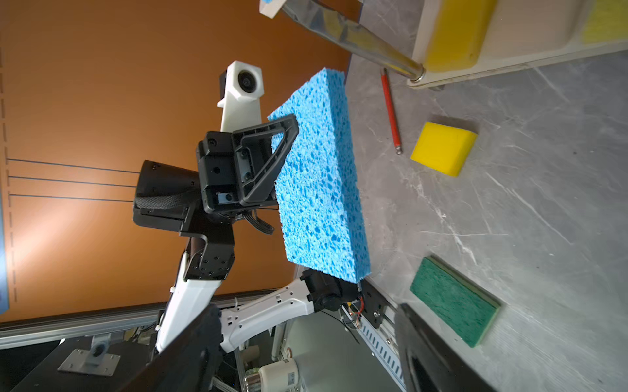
1. In Hebrew reading order, which of the blue sponge at column 317, row 180 or the bright yellow sponge at column 445, row 143 would be read last?
the blue sponge
2. If you rotated this photo by 180 degrees, would the blue sponge at column 317, row 180 be the higher of the two, compared with the dark green sponge at column 456, row 300?
no
3. Would a sideways shift to the camera's left take the gripper away from or toward the bright yellow sponge at column 445, row 143?
away from
4. To set a cup at the far right of the pair in the image, next to which object should it go, the dark green sponge at column 456, row 300 or the blue sponge at column 317, row 180?
the dark green sponge
5. After flipping this image so top swaps with bottom, is the dark green sponge at column 456, row 300 on the right or left?
right
6. Calling sorted(objects, key=lambda o: o.y) on pixel coordinates with y pointing down, which is first, the dark green sponge at column 456, row 300 or the bright yellow sponge at column 445, row 143?
the bright yellow sponge
